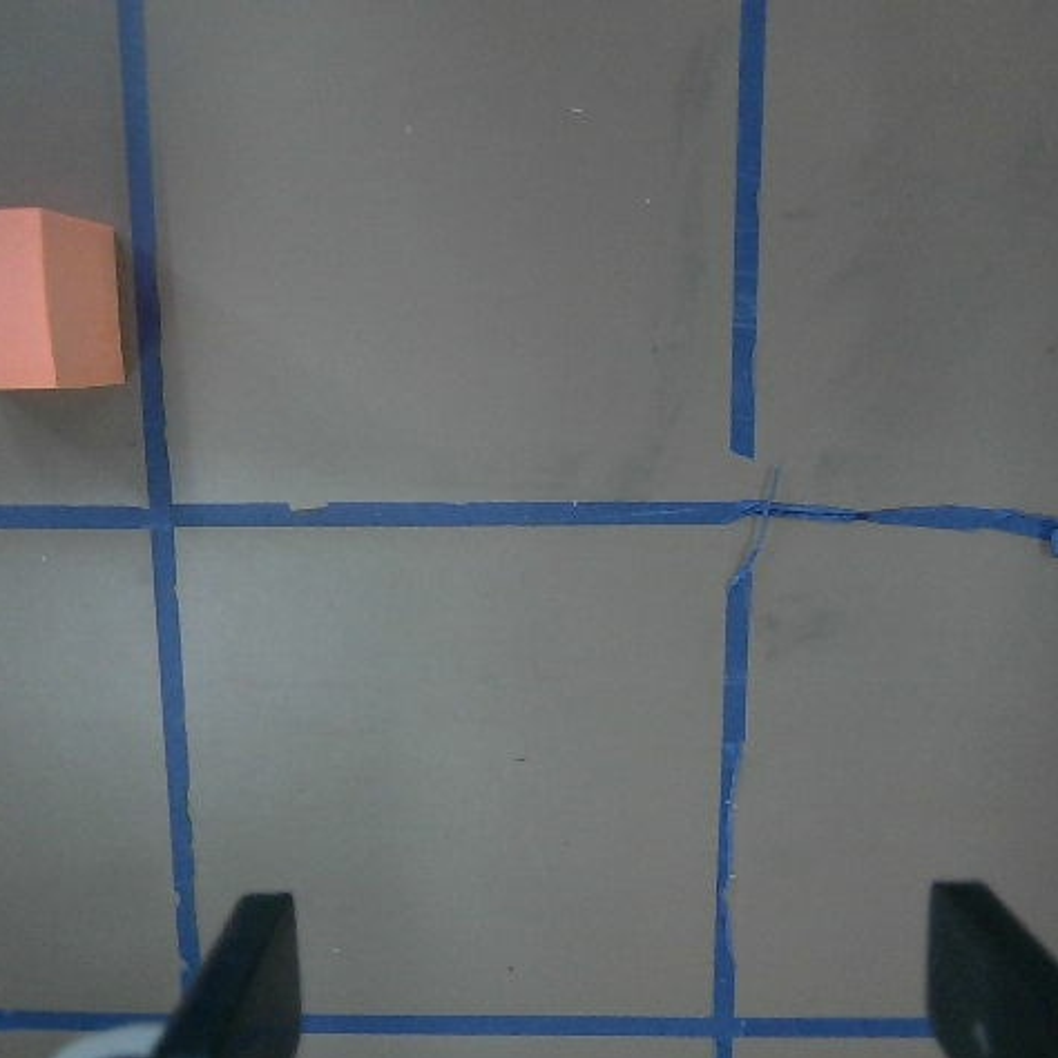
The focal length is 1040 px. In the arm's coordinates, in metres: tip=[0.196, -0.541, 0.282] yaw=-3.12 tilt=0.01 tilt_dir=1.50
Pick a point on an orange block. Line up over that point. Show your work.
Orange block: pixel (1, 297)
Going straight down, the gripper lands at: (562, 598)
Gap right in the picture ≈ -0.199 m
Gap up in the picture ≈ 0.124 m
Picture right, in the arm's axes = (cos(yaw), sin(yaw)) = (cos(-3.12), sin(-3.12)) = (-1.000, -0.022)
Picture up, in the arm's axes = (-sin(yaw), cos(yaw)) = (0.022, -1.000)
Move = gap right × picture right + gap up × picture up = -0.199 × (-1.000, -0.022) + 0.124 × (0.022, -1.000) = (0.202, -0.120) m
Goal = tip + move = (0.196, -0.541) + (0.202, -0.120) = (0.398, -0.661) m
Length of the move = √(0.202² + (-0.120)²) = 0.235 m
Lined up to begin with (within 0.02 m)? 0.235 ≥ 0.02, so no
